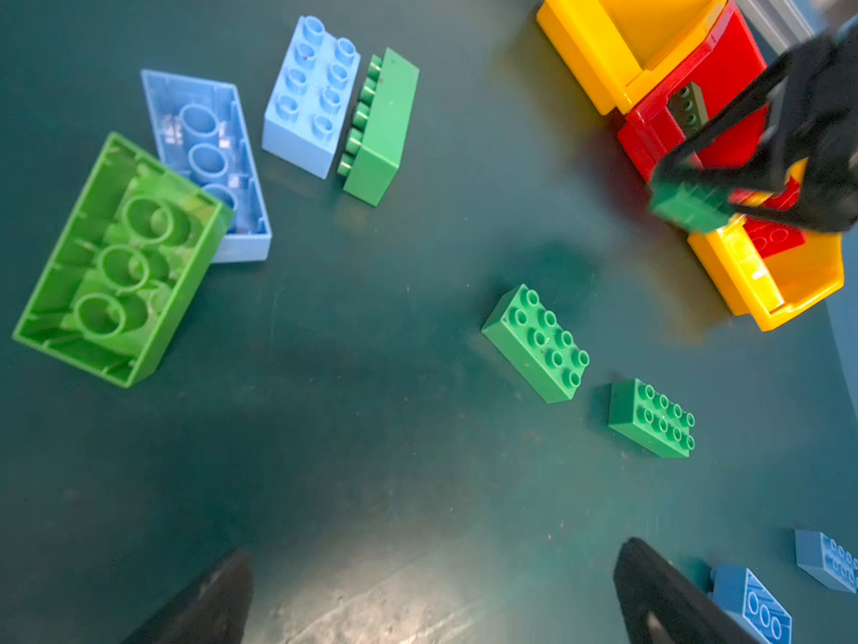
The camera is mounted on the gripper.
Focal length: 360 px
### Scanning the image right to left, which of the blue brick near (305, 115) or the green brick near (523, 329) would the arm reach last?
the blue brick

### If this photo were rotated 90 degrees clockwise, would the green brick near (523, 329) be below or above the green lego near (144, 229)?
below

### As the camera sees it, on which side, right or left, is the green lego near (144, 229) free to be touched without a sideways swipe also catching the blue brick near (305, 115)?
left

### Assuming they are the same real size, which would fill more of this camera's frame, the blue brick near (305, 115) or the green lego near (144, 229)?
the green lego

